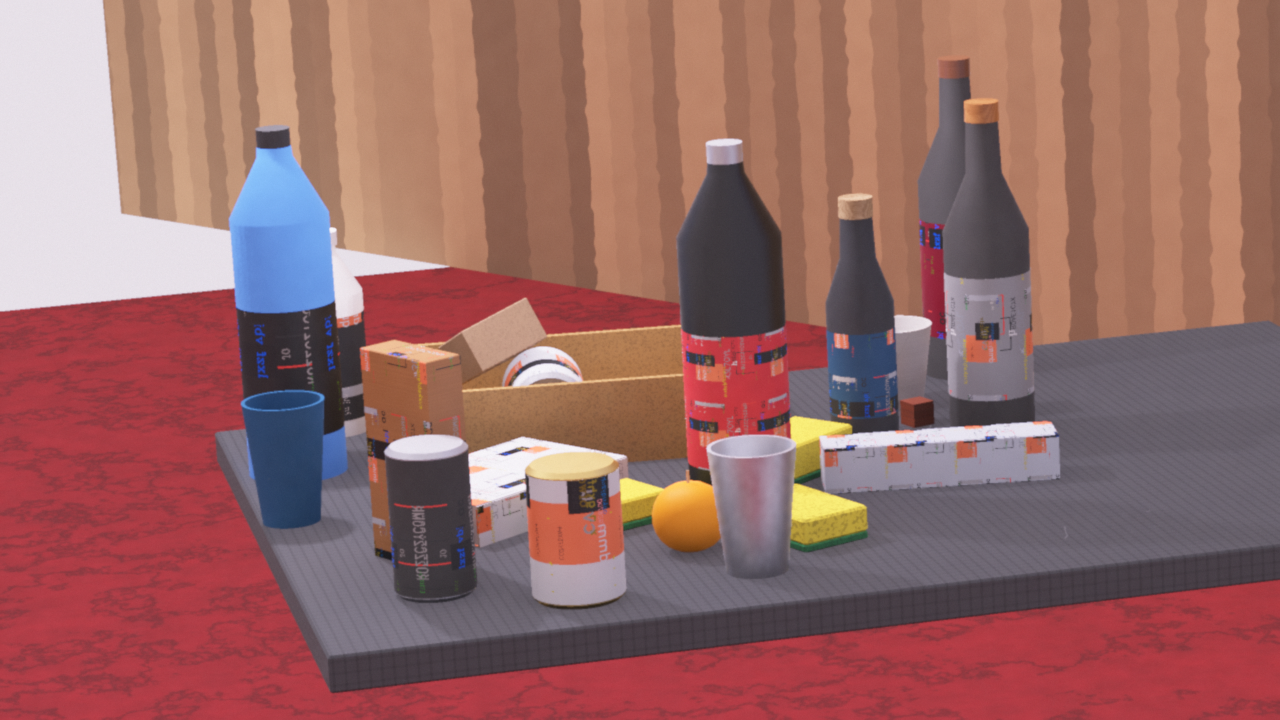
[request] What's the distance to the cube at column 917, row 412 from the camera position? (in m) A rough figure will do.
[reply] 3.6
[request] Along the viewing direction, how far away is the box at column 939, row 457? (in m) A rough figure will do.
[reply] 3.4
[request] Can you tell how far the bottle at column 987, row 287 is from the camera? (in m) A rough figure will do.
[reply] 3.5
